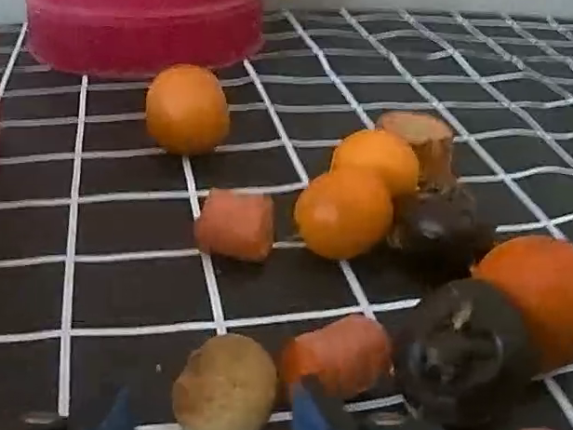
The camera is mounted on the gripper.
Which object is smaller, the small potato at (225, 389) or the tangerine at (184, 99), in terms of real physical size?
the small potato
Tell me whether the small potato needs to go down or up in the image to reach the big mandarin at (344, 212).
up
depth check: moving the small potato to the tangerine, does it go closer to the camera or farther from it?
farther
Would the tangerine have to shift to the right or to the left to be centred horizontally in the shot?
right
